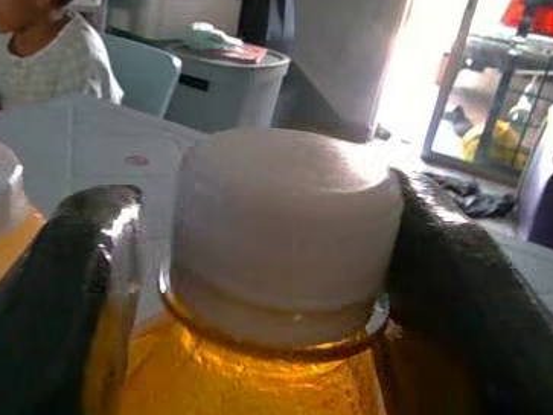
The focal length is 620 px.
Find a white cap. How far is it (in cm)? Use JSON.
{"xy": [288, 215], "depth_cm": 7.2}
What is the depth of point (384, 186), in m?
0.078
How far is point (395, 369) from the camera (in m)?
0.080
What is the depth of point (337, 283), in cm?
7.4
